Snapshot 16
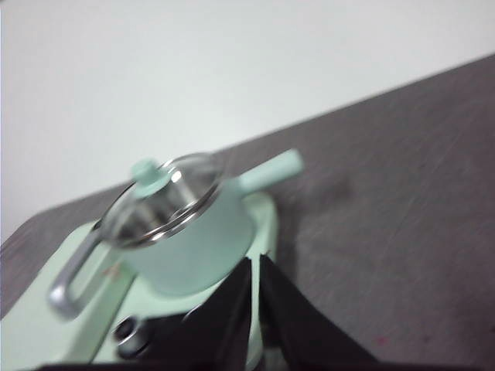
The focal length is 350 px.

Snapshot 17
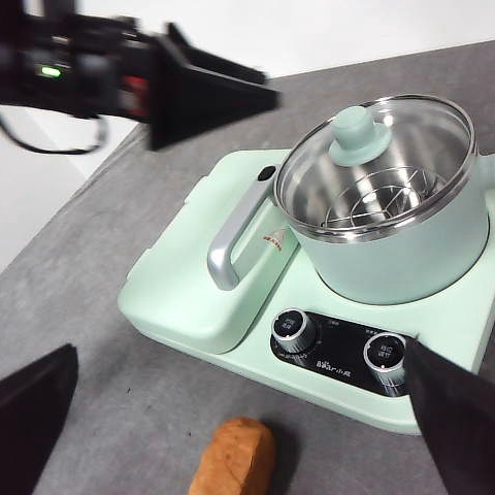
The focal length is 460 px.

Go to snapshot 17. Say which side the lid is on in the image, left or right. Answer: right
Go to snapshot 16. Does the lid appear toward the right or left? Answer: left
